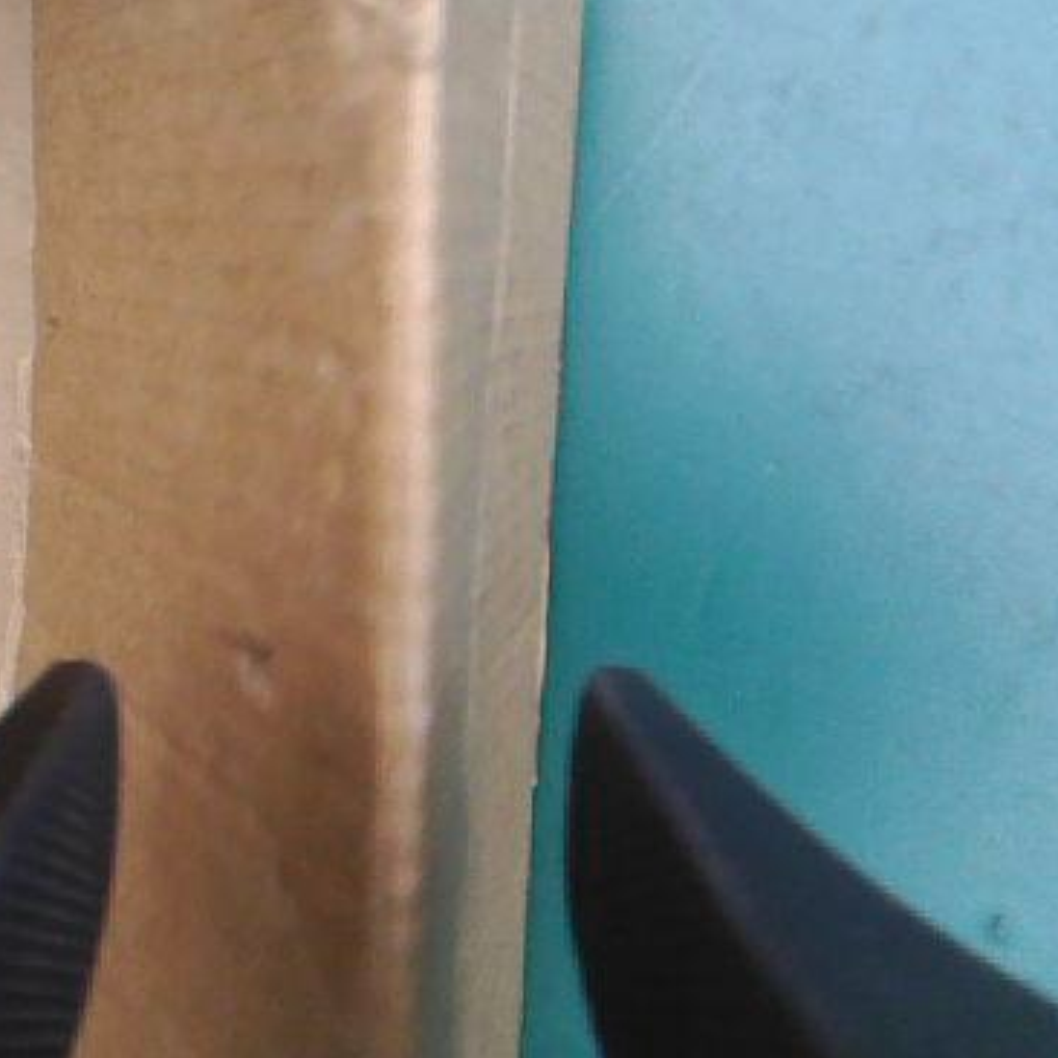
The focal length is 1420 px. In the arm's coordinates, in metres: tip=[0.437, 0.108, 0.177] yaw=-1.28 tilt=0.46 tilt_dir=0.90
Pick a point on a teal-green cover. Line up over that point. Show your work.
Teal-green cover: at (903, 487)
Spot straight below the gripper: (501, 619)
Error right in the image ~ 0.055 m
Error up in the image ~ 0.022 m
Image right, in the arm's axes = (cos(yaw), sin(yaw)) = (cos(-1.28), sin(-1.28)) = (0.287, -0.958)
Image up, in the arm's axes = (-sin(yaw), cos(yaw)) = (0.958, 0.287)
Move = error right * image right + error up * image up = 0.055 * (0.287, -0.958) + 0.022 * (0.958, 0.287) = (0.037, -0.046) m
Target = tip + move = (0.437, 0.108) + (0.037, -0.046) = (0.474, 0.062) m
Distance to move = sqrt(0.037**2 + (-0.046)**2) = 0.059 m
Already lined up (within 0.02 m)? 0.059 >= 0.02, so no
